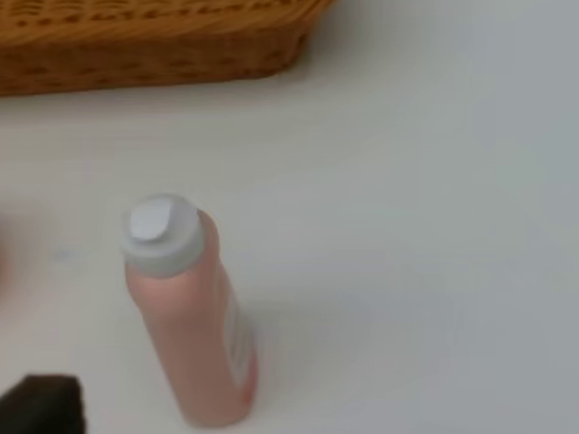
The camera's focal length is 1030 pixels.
Is the small pink bottle @ (189, 317) farther from the camera than the spot at (221, 127), or is it the other way around?
It's the spot at (221, 127).
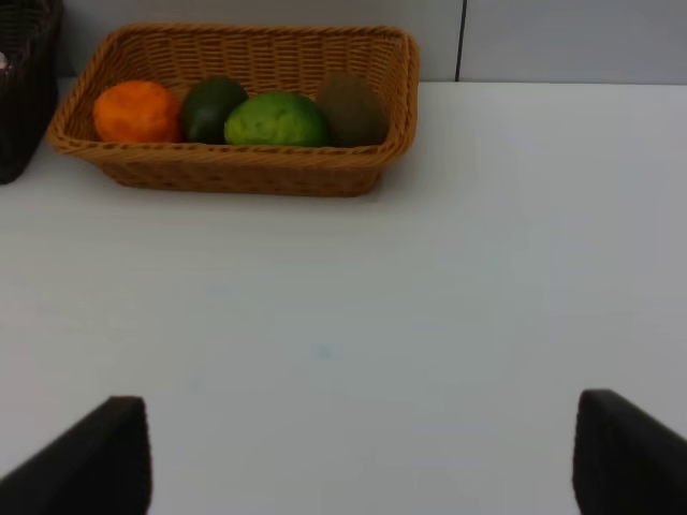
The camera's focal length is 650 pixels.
Is the spot at (275, 254) farther from the camera than the spot at (74, 414), or is it the other way around?
It's the spot at (275, 254).
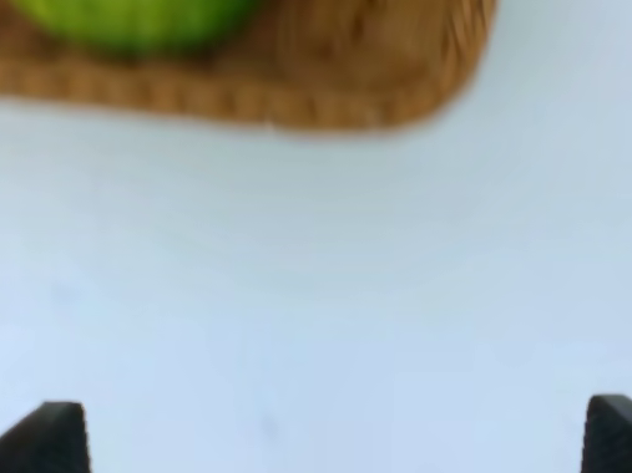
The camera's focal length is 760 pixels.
Is the spot at (394, 105) farther from the camera than the spot at (274, 303), or is it the other way around?
It's the spot at (274, 303).
